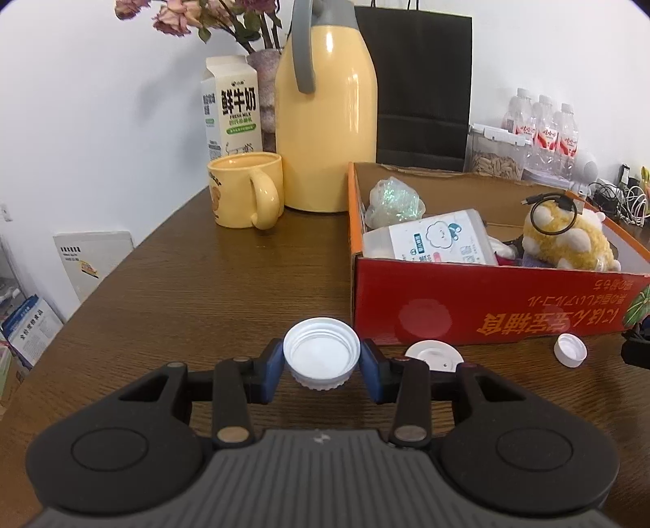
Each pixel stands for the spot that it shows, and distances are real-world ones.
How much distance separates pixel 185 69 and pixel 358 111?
45.4cm

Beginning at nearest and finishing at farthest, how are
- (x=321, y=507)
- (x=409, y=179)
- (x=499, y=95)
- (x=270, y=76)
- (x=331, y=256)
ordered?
1. (x=321, y=507)
2. (x=331, y=256)
3. (x=409, y=179)
4. (x=270, y=76)
5. (x=499, y=95)

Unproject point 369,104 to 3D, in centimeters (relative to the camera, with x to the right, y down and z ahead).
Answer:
(5.9, -21.4, 34.4)

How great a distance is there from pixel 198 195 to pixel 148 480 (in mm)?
505

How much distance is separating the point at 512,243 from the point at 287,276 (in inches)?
10.08

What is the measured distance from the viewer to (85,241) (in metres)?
0.766

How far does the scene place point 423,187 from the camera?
1.165 ft

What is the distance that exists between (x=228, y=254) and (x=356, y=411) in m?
0.214

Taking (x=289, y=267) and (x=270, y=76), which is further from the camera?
(x=270, y=76)

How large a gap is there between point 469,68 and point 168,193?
70.6 cm

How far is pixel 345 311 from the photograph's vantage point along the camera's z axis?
0.233 metres

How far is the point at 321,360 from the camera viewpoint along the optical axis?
0.129 metres

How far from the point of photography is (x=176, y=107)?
1.815 feet

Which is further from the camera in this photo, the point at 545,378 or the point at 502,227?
the point at 502,227

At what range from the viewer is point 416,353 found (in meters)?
0.181

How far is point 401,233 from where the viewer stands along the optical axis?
196mm

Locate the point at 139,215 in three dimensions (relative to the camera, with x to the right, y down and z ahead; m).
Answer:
(-0.503, -0.155, 0.711)

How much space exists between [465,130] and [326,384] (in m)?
0.485

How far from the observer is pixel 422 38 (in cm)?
36.4

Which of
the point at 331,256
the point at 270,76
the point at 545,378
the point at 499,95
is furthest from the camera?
the point at 499,95

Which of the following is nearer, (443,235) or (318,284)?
(443,235)

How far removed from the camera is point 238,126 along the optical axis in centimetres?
41.6

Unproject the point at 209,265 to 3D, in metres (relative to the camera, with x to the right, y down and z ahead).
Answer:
(-0.115, -0.007, 0.292)
